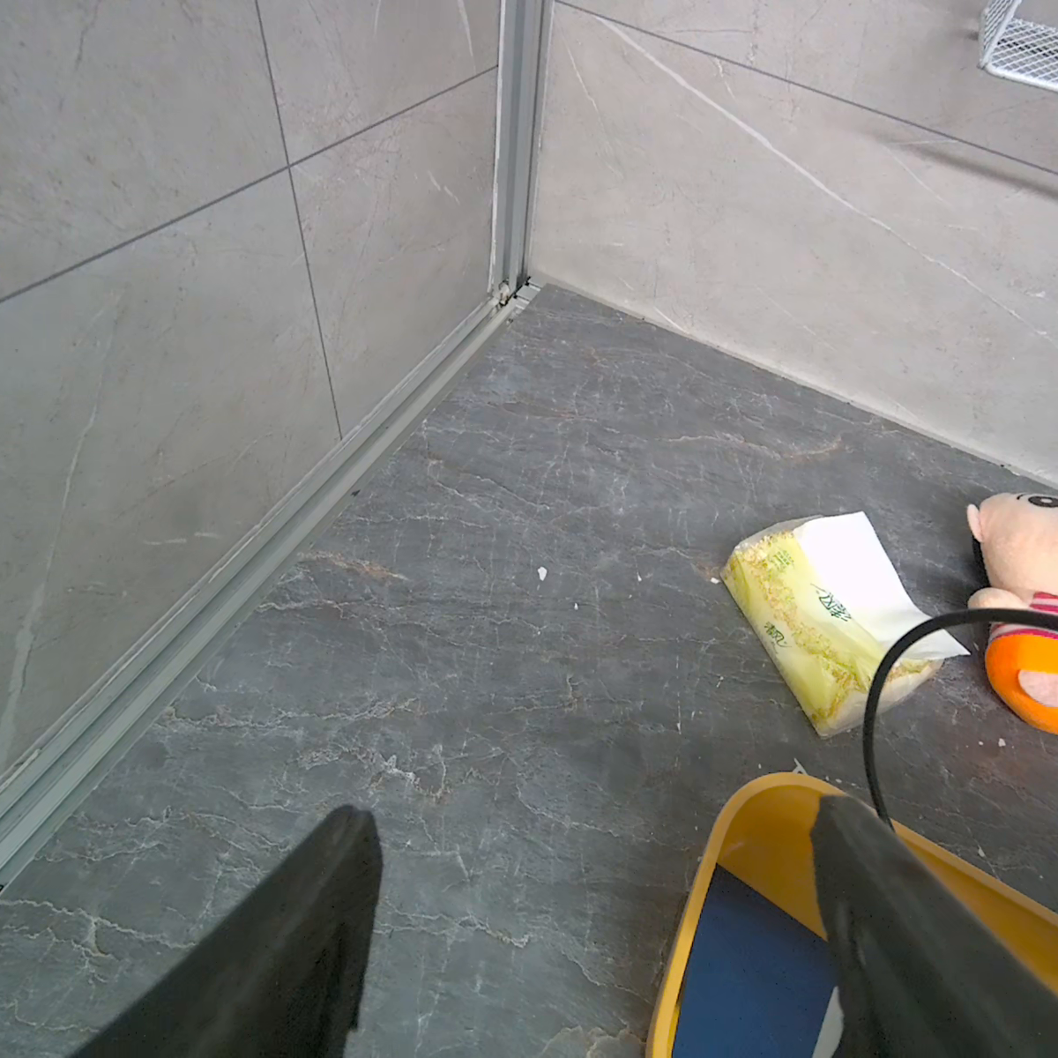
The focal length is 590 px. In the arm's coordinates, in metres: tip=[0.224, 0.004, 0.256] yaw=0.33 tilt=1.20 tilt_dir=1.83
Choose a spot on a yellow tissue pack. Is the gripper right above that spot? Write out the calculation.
Yellow tissue pack: at (811, 575)
Spot straight below the gripper: (504, 986)
Offset right in the picture ≈ 0.184 m
Offset up in the picture ≈ 0.209 m
Picture right, in the arm's axes = (cos(yaw), sin(yaw)) = (cos(0.33), sin(0.33)) = (0.946, 0.324)
Picture up, in the arm's axes = (-sin(yaw), cos(yaw)) = (-0.324, 0.946)
Move = offset right × picture right + offset up × picture up = 0.184 × (0.946, 0.324) + 0.209 × (-0.324, 0.946) = (0.106, 0.257) m
New position = tip + move = (0.224, 0.004) + (0.106, 0.257) = (0.330, 0.261) m
Distance to move = √(0.106² + 0.257²) = 0.278 m
Lined up (within 0.02 m)? 0.278 ≥ 0.02, so no
